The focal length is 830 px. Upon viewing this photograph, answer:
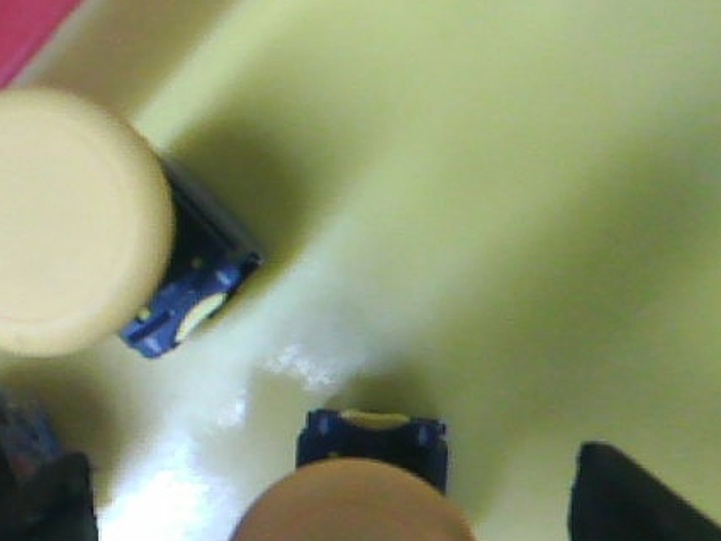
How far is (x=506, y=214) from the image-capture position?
0.630ft

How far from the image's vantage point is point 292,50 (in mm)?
196

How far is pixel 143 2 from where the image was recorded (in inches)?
7.01

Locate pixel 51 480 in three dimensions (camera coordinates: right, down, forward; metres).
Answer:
(-0.038, 0.026, 0.101)

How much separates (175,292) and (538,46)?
0.10 meters

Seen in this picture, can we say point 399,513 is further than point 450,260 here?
No

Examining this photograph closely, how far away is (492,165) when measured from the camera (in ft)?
0.63

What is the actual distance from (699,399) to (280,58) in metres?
0.12

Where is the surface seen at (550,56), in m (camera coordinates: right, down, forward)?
(0.043, -0.048, 0.193)

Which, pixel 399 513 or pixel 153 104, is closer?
pixel 399 513

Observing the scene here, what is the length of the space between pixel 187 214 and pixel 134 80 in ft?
0.16

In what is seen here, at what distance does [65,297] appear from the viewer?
11.9 cm

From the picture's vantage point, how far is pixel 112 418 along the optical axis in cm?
19.5

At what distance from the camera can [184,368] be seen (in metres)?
0.20

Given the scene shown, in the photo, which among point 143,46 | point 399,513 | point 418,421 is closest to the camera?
point 399,513

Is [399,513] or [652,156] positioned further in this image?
[652,156]

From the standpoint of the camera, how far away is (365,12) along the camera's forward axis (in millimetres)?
195

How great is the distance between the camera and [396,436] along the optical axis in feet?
0.49

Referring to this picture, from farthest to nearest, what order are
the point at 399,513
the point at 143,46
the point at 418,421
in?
1. the point at 143,46
2. the point at 418,421
3. the point at 399,513

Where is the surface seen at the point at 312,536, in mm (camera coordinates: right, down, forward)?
(-7, 37, 115)

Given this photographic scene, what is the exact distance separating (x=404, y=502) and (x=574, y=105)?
111 millimetres

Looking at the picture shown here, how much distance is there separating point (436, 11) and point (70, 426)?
12.9cm
